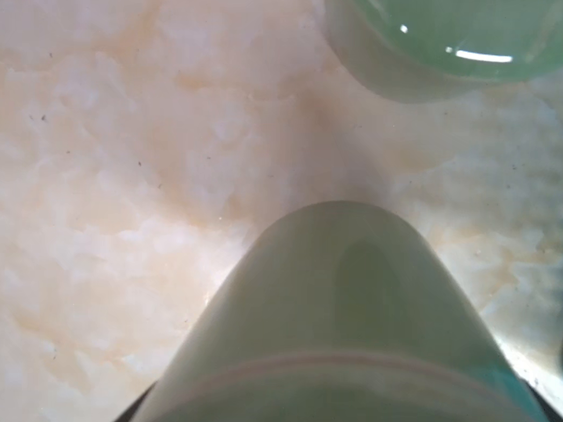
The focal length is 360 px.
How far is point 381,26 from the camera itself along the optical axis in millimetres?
76

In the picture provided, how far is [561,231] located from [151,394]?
0.581 ft

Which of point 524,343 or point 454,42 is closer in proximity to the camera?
point 454,42

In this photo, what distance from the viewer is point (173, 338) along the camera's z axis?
19.5cm

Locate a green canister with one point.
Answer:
[334,321]

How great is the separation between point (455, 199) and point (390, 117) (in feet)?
0.16

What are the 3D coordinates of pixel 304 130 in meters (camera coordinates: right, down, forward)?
(0.011, -0.035, 0.164)

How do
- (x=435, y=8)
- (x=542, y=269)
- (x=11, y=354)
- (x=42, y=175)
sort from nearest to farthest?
1. (x=435, y=8)
2. (x=542, y=269)
3. (x=42, y=175)
4. (x=11, y=354)

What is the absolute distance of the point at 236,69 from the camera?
0.16 meters

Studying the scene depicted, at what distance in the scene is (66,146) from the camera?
182mm

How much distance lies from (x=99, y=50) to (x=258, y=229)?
102 mm

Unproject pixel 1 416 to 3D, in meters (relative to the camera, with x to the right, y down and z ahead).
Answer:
(-0.142, 0.099, 0.217)

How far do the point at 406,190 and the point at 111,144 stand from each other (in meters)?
0.14

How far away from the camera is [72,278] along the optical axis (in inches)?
7.67

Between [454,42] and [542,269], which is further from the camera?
[542,269]

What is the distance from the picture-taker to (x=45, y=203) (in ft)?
0.62

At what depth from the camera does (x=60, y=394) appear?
209 millimetres

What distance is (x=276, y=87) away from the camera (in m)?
0.16
